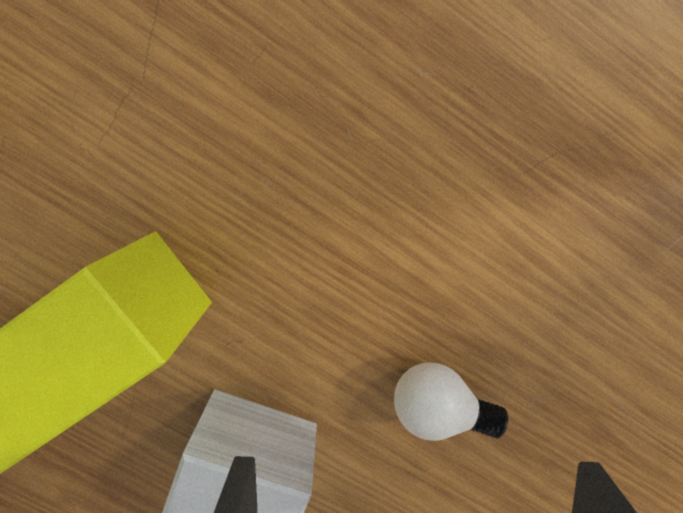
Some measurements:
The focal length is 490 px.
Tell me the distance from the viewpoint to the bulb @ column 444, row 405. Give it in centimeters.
About 16.5 cm.

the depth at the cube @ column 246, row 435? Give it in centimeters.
About 17.1 cm.

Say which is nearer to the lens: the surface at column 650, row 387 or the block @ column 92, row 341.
The block @ column 92, row 341.

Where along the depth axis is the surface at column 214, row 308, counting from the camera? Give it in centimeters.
About 18.4 cm.

